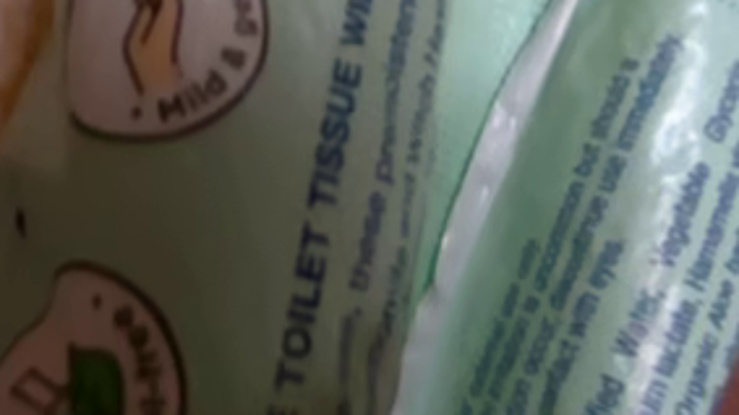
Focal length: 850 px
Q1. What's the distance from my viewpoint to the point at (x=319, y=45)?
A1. around 6.2 cm

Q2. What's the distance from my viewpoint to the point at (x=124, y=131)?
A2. around 6.1 cm

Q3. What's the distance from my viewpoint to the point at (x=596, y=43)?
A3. around 7.3 cm

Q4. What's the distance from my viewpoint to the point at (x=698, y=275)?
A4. around 7.2 cm

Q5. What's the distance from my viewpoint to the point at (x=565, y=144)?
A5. around 7.3 cm

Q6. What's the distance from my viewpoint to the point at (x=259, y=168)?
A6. around 6.0 cm

